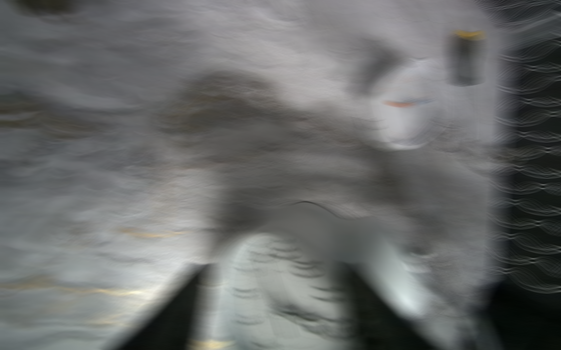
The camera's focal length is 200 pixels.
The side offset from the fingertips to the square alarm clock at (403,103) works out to 0.156 meters to the right.
